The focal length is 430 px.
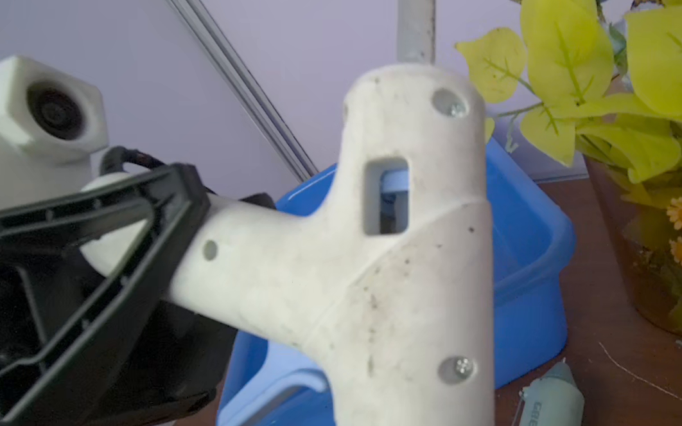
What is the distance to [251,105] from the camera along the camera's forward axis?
0.830 metres

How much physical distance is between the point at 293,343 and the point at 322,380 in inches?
0.54

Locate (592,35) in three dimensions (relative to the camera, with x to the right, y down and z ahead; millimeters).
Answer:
(141, -93, 226)

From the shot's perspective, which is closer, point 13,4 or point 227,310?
point 227,310

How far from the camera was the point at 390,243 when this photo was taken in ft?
0.337

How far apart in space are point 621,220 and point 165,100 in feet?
2.228

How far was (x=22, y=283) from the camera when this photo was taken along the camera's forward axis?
0.166 metres

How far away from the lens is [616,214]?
28.2 cm

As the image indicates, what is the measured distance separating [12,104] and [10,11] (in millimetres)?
566

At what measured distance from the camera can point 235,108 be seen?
0.828 m

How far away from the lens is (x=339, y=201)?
0.117 meters

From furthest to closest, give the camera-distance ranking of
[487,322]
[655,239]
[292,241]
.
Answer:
[655,239] → [292,241] → [487,322]

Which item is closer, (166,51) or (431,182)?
(431,182)

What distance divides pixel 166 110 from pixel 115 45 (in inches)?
3.65

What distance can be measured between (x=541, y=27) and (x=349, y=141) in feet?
0.604

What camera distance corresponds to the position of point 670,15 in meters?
0.175

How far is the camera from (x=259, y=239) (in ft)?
0.434

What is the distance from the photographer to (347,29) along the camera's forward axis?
631 millimetres

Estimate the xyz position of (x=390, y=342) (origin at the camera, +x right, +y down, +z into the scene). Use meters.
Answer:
(0.012, 0.028, 0.097)

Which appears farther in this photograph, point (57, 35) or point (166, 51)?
point (166, 51)

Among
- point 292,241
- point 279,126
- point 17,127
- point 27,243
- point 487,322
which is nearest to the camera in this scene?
point 487,322

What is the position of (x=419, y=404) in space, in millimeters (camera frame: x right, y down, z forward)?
(18, 40, 92)

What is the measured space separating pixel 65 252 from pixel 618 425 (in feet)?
1.150
